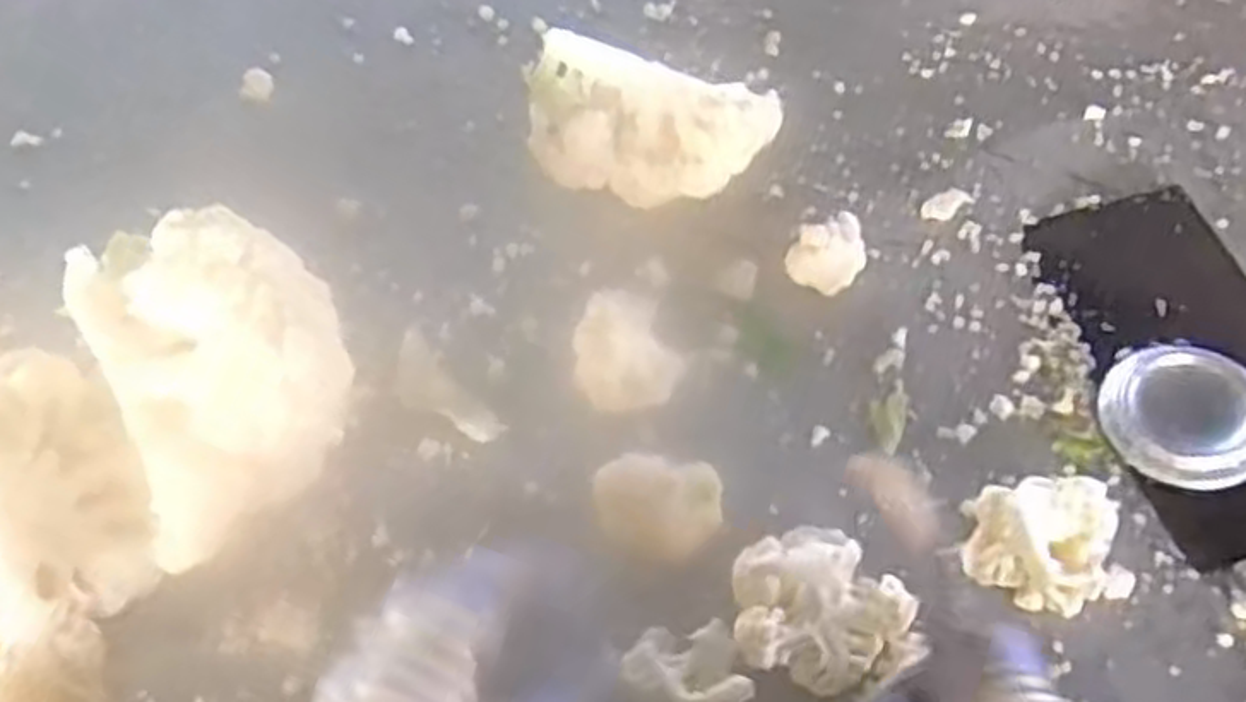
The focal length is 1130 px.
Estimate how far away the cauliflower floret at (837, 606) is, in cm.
40.0
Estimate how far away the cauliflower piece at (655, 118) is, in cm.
51.4
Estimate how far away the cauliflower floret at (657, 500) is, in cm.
42.7
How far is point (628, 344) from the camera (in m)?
0.450
